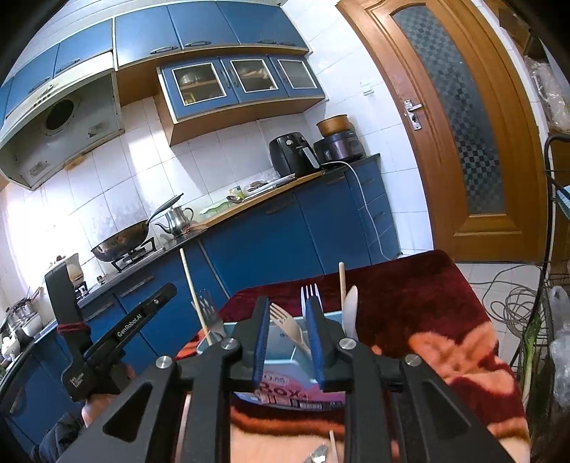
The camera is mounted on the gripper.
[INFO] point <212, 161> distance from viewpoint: 1.234 m
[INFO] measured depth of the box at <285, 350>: 0.260 m
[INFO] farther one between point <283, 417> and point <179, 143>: point <179, 143>
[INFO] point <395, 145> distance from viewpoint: 1.173 m
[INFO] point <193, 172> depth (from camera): 1.179 m
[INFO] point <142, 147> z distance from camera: 0.989 m
